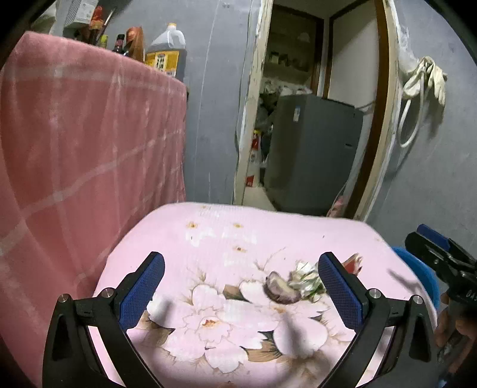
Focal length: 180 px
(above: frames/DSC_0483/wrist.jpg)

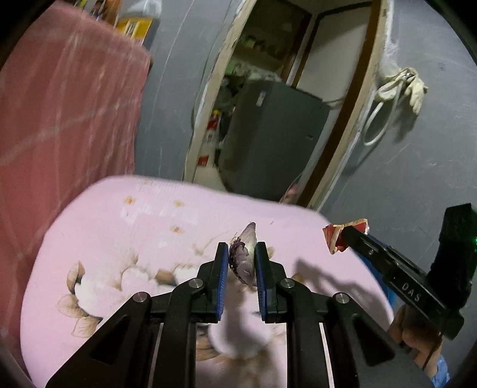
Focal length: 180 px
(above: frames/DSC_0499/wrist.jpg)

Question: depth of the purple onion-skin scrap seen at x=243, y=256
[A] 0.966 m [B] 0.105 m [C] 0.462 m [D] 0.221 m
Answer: B

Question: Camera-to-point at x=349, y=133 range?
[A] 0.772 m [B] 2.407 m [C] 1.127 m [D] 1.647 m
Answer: A

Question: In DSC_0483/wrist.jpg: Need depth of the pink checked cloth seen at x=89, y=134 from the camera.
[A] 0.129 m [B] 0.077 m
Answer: A

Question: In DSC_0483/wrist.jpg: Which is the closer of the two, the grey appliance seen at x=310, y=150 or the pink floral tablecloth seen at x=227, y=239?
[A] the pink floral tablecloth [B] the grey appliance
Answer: A

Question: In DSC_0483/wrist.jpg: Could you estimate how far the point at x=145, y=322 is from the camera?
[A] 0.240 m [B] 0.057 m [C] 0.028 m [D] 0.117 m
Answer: D

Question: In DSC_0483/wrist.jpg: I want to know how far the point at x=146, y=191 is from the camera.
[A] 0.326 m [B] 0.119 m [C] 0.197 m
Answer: A

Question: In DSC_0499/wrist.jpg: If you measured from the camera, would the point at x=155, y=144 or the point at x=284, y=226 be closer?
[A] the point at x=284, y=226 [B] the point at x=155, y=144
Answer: A

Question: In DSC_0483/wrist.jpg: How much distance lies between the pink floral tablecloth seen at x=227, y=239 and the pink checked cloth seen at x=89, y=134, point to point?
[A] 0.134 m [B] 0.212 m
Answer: B

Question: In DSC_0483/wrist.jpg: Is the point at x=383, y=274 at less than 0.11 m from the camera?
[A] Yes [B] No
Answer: B

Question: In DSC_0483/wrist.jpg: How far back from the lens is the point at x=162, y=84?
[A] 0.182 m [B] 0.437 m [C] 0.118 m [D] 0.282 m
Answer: D

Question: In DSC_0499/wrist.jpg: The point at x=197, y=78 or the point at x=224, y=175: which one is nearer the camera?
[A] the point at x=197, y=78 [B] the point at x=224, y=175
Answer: A

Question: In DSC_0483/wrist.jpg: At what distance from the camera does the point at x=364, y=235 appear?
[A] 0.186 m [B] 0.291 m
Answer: B

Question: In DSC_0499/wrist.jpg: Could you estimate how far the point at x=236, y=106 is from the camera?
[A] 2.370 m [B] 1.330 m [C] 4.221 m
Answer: B

